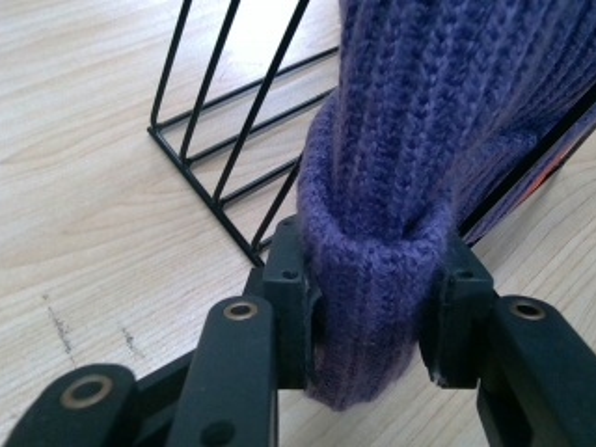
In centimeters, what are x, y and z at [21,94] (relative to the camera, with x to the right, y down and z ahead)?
(-15.6, -7.3, 23.5)

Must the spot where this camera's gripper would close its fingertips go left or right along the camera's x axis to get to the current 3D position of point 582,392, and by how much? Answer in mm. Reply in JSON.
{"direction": "right", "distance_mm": 21}

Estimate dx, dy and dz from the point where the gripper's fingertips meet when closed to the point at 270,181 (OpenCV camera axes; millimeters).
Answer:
(-30, -30, 106)

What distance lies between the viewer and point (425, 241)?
0.075 m

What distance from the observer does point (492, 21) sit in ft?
0.201

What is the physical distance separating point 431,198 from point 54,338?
0.165 metres

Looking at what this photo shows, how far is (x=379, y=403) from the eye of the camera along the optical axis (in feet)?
0.548

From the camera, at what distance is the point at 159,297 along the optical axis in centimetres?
18.3

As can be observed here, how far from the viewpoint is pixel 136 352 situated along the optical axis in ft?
0.558

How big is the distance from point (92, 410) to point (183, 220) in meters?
0.154

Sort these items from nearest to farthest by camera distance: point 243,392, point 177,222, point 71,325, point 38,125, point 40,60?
point 243,392
point 71,325
point 177,222
point 38,125
point 40,60

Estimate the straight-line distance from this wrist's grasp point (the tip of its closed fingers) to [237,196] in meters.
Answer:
0.110

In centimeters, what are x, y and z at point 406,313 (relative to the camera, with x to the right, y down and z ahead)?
(2.2, 1.8, 8.0)

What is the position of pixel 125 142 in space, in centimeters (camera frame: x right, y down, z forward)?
(-9.3, -4.4, 22.4)

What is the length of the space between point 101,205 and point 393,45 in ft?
0.588

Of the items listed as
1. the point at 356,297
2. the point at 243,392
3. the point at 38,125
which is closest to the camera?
the point at 243,392

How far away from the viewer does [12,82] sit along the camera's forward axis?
23.9 centimetres

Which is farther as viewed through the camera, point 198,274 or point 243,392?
point 198,274

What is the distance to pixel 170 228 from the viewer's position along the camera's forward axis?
0.200 m

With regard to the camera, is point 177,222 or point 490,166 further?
point 177,222

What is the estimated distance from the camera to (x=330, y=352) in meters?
0.088

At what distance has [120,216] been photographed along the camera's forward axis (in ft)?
0.659

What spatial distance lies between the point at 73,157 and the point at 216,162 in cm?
7.3

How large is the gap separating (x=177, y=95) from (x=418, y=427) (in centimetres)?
21.7

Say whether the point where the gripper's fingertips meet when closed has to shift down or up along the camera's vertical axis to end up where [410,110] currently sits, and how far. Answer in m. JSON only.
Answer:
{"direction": "up", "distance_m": 0.027}

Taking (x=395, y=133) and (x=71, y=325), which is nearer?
(x=395, y=133)

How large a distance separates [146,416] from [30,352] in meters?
0.135
